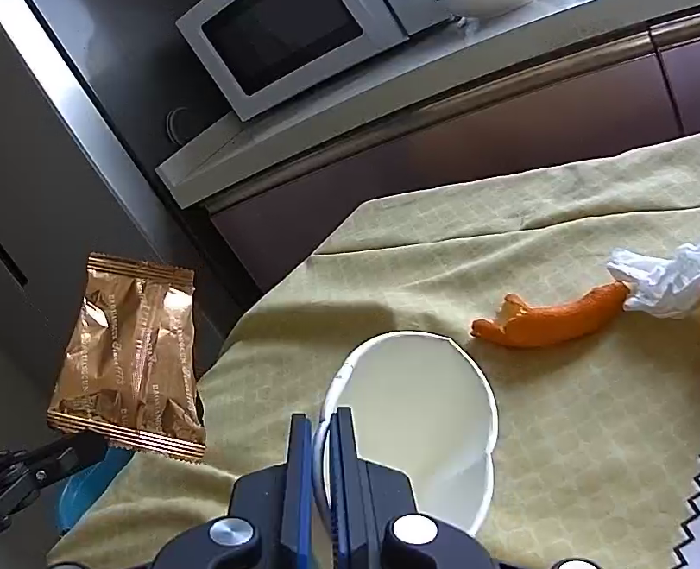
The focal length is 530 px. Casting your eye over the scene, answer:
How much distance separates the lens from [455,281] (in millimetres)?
339

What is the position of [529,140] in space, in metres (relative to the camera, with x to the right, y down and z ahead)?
(0.218, -0.174, 0.600)

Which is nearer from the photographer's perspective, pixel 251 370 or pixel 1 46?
pixel 251 370

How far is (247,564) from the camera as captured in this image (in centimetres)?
7.5

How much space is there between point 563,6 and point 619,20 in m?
0.069

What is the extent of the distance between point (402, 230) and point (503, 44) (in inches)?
10.93

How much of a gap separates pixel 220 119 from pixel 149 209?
0.269m

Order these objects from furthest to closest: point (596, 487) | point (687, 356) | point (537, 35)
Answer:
point (537, 35), point (687, 356), point (596, 487)

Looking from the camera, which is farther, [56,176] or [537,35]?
[56,176]

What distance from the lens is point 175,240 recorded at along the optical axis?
2.829 feet

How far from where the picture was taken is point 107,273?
278 mm

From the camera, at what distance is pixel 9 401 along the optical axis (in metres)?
1.338

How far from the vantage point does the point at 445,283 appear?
1.125 ft

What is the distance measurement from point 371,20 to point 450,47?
0.202m

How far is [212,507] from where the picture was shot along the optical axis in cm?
27.8

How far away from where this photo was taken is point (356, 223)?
1.681 feet

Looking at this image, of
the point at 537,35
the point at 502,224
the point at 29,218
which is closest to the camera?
the point at 502,224

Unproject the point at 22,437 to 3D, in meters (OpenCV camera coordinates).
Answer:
(-0.988, 0.462, 1.342)

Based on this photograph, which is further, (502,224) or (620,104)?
(620,104)

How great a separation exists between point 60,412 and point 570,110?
1.906ft

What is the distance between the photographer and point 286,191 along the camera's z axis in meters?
0.778

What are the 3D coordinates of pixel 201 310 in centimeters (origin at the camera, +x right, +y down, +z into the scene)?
(-25.4, 4.4, 88.4)

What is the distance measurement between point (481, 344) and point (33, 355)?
140.3cm
